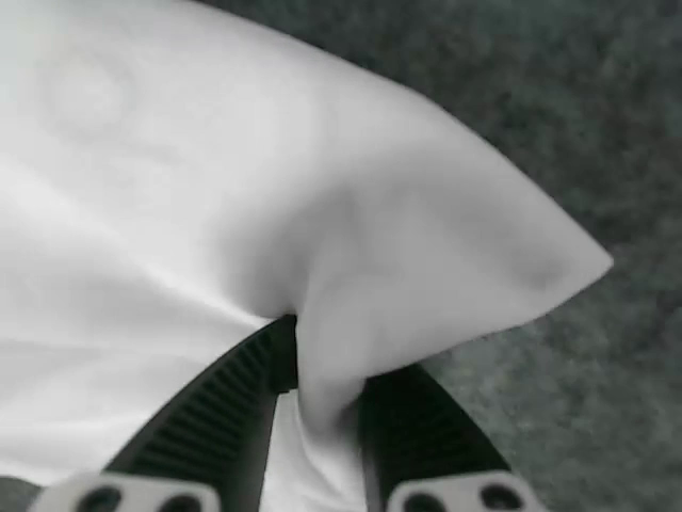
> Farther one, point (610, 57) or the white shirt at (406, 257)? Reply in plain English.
From the camera's viewpoint, the farther of point (610, 57) and the white shirt at (406, 257) is the white shirt at (406, 257).
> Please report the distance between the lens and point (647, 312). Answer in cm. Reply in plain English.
The distance between the lens and point (647, 312) is 12.0 centimeters.
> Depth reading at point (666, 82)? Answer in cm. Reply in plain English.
Along the camera's viewing axis, point (666, 82) is 9.3 centimeters out.
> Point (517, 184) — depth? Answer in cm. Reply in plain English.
Point (517, 184) sits 9.9 centimeters from the camera.
